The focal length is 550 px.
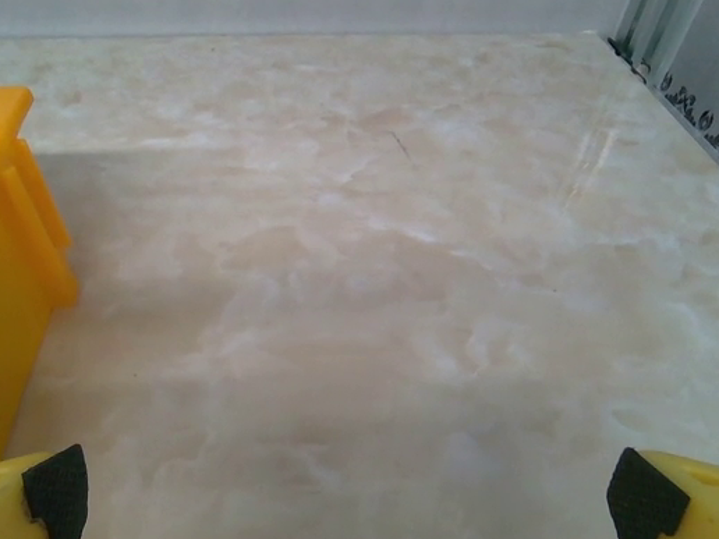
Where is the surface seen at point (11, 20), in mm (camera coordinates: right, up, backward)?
(-255, 183, -392)

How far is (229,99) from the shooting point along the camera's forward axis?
13.12 inches

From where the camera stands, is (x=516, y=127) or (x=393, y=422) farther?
(x=516, y=127)

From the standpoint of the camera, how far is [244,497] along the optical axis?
17.1 centimetres

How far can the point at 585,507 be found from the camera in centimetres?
17.7

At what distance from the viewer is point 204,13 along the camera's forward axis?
413 millimetres

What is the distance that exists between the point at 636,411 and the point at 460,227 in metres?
0.110

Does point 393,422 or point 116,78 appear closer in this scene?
point 393,422

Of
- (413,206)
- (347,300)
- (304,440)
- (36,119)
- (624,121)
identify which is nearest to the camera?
(304,440)

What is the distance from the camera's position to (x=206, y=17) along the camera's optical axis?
16.34 inches

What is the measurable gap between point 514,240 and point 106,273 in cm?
18.5

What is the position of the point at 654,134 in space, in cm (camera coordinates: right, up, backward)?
(17.8, 8.2, -33.5)

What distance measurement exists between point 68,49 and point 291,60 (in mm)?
153

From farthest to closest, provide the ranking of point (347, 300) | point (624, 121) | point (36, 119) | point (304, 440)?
point (624, 121), point (36, 119), point (347, 300), point (304, 440)

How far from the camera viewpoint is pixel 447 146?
0.312 m

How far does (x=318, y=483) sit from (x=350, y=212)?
0.134 meters

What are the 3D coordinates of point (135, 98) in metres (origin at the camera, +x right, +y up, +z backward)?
(-0.136, 0.104, -0.329)

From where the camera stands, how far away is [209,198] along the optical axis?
0.269 m

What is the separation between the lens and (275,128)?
31.4 centimetres

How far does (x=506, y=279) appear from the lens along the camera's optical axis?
244mm

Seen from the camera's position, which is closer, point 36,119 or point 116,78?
point 36,119

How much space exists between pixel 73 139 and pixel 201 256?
0.122 metres

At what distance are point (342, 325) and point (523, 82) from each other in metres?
0.240
